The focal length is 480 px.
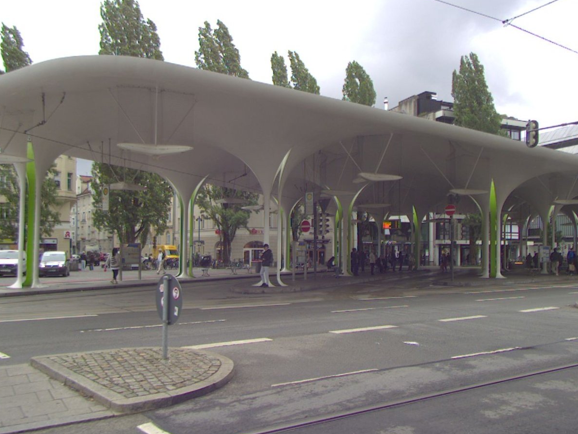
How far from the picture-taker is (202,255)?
59.6 metres

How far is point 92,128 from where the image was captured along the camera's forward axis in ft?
68.1

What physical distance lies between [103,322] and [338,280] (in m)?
16.4

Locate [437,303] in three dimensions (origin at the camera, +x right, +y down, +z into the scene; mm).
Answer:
(3802, 2158, 12473)

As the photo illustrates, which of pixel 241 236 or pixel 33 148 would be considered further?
pixel 241 236

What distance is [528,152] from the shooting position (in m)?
24.8

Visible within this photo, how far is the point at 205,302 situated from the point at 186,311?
8.17ft

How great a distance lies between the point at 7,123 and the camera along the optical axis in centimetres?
1831

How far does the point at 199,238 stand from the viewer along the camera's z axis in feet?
187

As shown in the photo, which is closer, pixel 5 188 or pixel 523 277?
pixel 523 277

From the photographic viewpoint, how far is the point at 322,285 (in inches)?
842

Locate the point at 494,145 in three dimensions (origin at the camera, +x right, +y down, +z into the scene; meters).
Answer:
(9.52, -3.19, 23.19)

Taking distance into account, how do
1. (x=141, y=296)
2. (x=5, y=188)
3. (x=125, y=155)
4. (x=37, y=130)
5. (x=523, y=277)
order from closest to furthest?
1. (x=141, y=296)
2. (x=37, y=130)
3. (x=125, y=155)
4. (x=523, y=277)
5. (x=5, y=188)

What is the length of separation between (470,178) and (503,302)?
18.4m

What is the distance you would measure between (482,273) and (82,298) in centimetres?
2409

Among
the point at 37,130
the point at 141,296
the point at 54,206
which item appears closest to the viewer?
the point at 141,296

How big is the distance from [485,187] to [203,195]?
32274 mm

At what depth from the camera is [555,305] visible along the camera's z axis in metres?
12.3

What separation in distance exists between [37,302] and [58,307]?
1.76 meters

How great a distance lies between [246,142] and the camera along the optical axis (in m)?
20.2

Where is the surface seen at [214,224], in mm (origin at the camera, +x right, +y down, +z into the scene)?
(-9789, 880, 62176)

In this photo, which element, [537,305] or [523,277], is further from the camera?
[523,277]

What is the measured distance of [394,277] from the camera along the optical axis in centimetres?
2772
